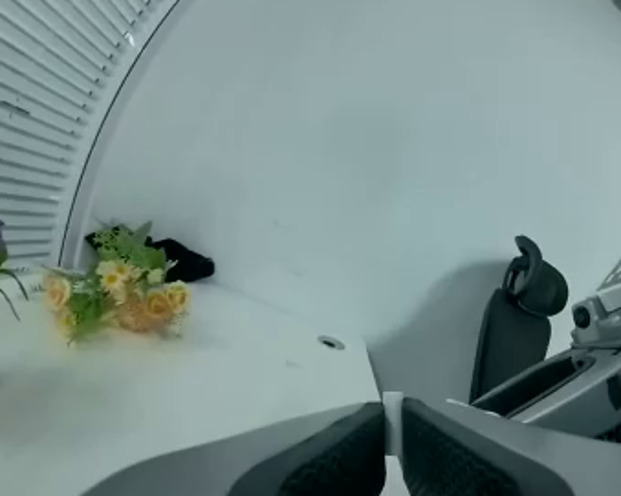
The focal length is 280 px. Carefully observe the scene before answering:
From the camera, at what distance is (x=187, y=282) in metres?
0.672

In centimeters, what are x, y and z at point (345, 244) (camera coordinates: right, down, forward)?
(8.7, -1.0, 70.8)

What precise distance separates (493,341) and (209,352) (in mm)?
483

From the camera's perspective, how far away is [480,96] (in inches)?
26.07

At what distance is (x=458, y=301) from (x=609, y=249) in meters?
0.675

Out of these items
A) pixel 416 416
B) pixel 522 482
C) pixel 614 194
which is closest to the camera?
pixel 522 482

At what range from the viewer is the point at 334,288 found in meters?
0.713

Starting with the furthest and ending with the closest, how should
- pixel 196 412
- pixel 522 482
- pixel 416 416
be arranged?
1. pixel 196 412
2. pixel 416 416
3. pixel 522 482

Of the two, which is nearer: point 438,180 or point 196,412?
point 196,412

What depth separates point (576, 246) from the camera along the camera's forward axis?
641mm

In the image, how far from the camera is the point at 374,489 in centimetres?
8.1

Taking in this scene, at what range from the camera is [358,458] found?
0.076m

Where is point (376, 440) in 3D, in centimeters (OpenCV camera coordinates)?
(2.1, 7.3, 8.9)

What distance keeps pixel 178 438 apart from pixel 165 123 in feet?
2.505

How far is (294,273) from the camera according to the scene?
72.2cm

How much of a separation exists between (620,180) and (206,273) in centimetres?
144.7

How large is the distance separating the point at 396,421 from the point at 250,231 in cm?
66.8

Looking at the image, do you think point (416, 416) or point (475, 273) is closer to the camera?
point (416, 416)

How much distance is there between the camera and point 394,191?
0.694 meters

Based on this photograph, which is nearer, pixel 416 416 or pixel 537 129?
pixel 416 416

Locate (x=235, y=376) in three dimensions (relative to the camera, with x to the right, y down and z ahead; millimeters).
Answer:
(-110, 172, 369)

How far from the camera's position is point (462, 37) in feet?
2.170

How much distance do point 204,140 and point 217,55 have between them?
0.814ft
